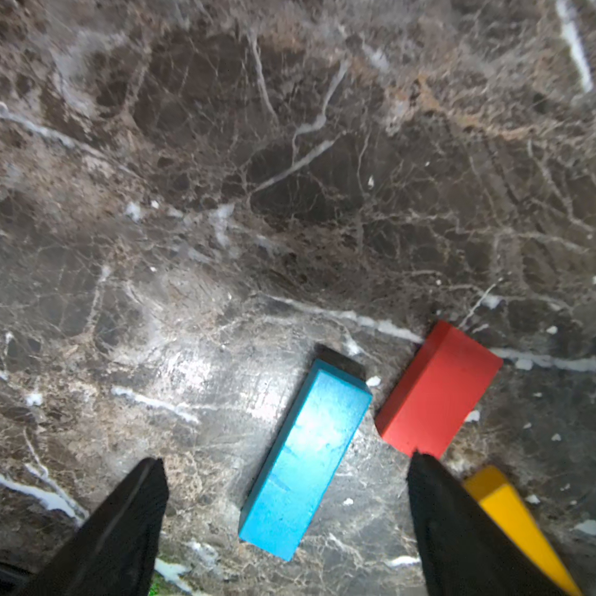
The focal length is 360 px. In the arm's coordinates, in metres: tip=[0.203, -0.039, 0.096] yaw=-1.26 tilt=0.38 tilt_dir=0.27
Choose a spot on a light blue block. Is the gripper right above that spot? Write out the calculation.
Light blue block: pixel (330, 405)
Where the gripper would land: (278, 359)
Error right in the image ≈ 0.024 m
Error up in the image ≈ -0.016 m
Image right, in the arm's axes = (cos(yaw), sin(yaw)) = (cos(-1.26), sin(-1.26)) = (0.306, -0.952)
Image up, in the arm's axes = (-sin(yaw), cos(yaw)) = (0.952, 0.306)
Move = error right × image right + error up × image up = 0.024 × (0.306, -0.952) + (-0.016) × (0.952, 0.306) = (-0.008, -0.028) m
Target = tip + move = (0.203, -0.039) + (-0.008, -0.028) = (0.195, -0.067) m
Length of the move = √((-0.008)² + (-0.028)²) = 0.029 m
Lined up (within 0.02 m)? 0.029 ≥ 0.02, so no
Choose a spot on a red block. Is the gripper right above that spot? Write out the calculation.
Red block: pixel (440, 389)
Where the gripper would land: (278, 359)
Error right in the image ≈ 0.075 m
Error up in the image ≈ -0.008 m
Image right, in the arm's axes = (cos(yaw), sin(yaw)) = (cos(-1.26), sin(-1.26)) = (0.306, -0.952)
Image up, in the arm's axes = (-sin(yaw), cos(yaw)) = (0.952, 0.306)
Move = error right × image right + error up × image up = 0.075 × (0.306, -0.952) + (-0.008) × (0.952, 0.306) = (0.015, -0.074) m
Target = tip + move = (0.203, -0.039) + (0.015, -0.074) = (0.218, -0.113) m
Length of the move = √(0.015² + (-0.074)²) = 0.076 m
Lined up (within 0.02 m)? 0.076 ≥ 0.02, so no
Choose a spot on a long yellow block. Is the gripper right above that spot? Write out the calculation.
Long yellow block: pixel (489, 486)
Where the gripper would land: (278, 359)
Error right in the image ≈ 0.106 m
Error up in the image ≈ -0.060 m
Image right, in the arm's axes = (cos(yaw), sin(yaw)) = (cos(-1.26), sin(-1.26)) = (0.306, -0.952)
Image up, in the arm's axes = (-sin(yaw), cos(yaw)) = (0.952, 0.306)
Move = error right × image right + error up × image up = 0.106 × (0.306, -0.952) + (-0.060) × (0.952, 0.306) = (-0.025, -0.119) m
Target = tip + move = (0.203, -0.039) + (-0.025, -0.119) = (0.178, -0.158) m
Length of the move = √((-0.025)² + (-0.119)²) = 0.122 m
Lined up (within 0.02 m)? 0.122 ≥ 0.02, so no
